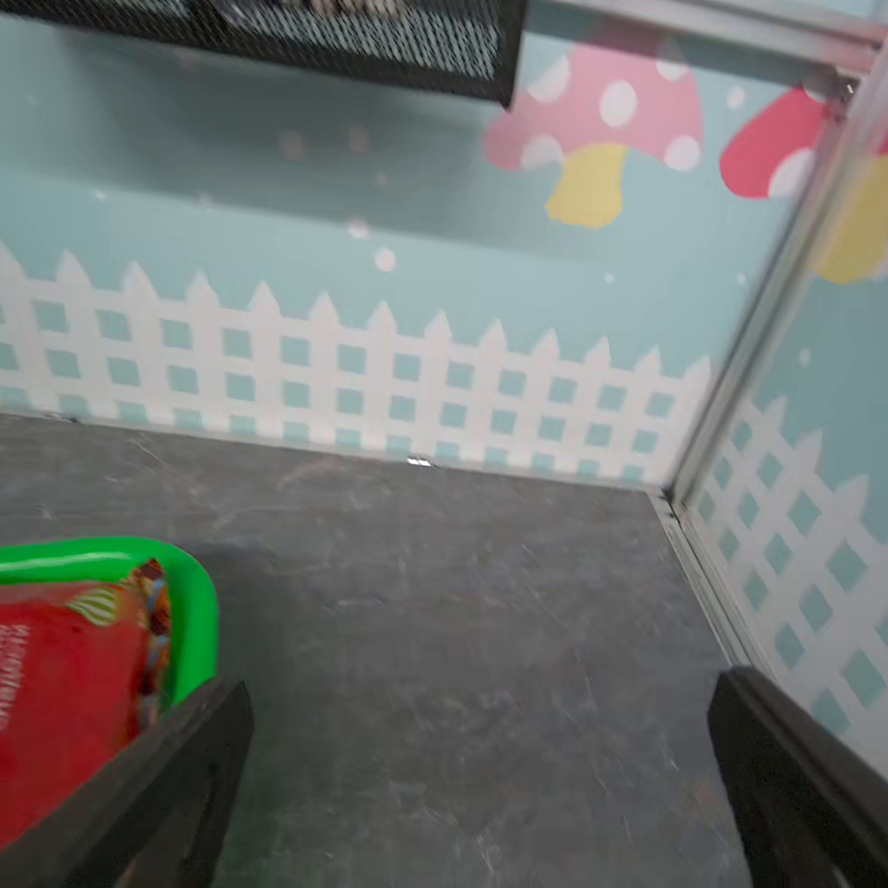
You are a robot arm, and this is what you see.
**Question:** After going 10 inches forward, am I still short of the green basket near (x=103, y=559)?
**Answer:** No

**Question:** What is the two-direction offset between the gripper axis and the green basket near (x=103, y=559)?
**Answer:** Left: 9.0 inches and down: 4.3 inches

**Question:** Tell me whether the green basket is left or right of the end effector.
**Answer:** Left

